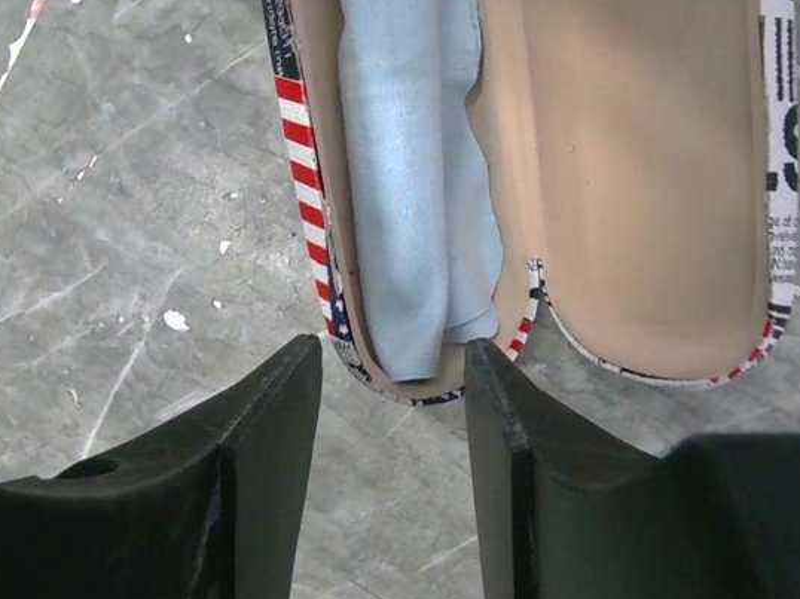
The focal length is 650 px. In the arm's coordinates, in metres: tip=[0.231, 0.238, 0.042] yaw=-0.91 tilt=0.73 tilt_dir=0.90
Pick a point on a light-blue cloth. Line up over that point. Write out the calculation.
Light-blue cloth: at (430, 241)
Where the gripper would land: (392, 349)
Offset right in the image ≈ 0.010 m
Offset up in the image ≈ 0.026 m
Image right, in the arm's axes = (cos(yaw), sin(yaw)) = (cos(-0.91), sin(-0.91)) = (0.614, -0.790)
Image up, in the arm's axes = (-sin(yaw), cos(yaw)) = (0.790, 0.614)
Move = offset right × image right + offset up × image up = 0.010 × (0.614, -0.790) + 0.026 × (0.790, 0.614) = (0.027, 0.008) m
Goal = tip + move = (0.231, 0.238) + (0.027, 0.008) = (0.258, 0.246) m
Distance to move = √(0.027² + 0.008²) = 0.028 m
Lined up before the move (within 0.02 m)? 0.028 ≥ 0.02, so no
